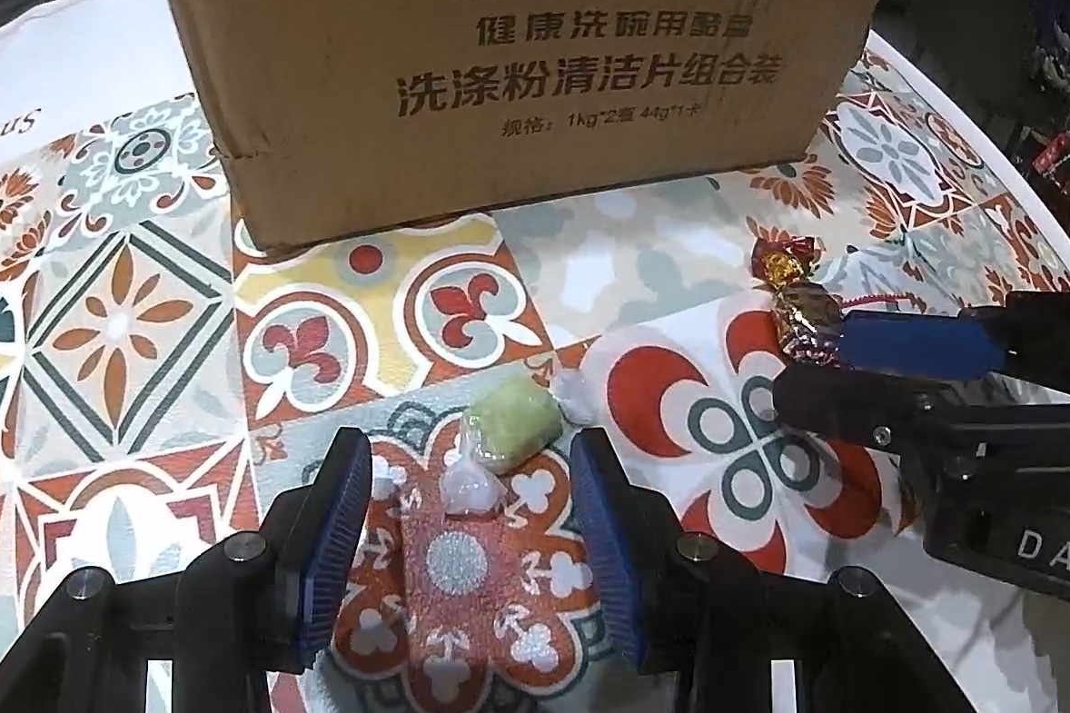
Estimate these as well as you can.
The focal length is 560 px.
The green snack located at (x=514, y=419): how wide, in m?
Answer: 0.026 m
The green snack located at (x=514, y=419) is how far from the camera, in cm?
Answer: 14.1 cm
